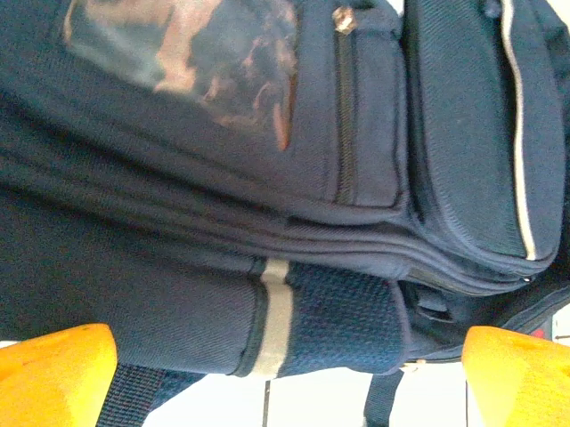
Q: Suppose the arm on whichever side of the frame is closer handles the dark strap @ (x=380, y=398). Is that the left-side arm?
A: no
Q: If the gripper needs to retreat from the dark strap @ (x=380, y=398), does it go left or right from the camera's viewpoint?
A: left
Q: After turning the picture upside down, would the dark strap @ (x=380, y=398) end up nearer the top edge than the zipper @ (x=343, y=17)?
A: yes
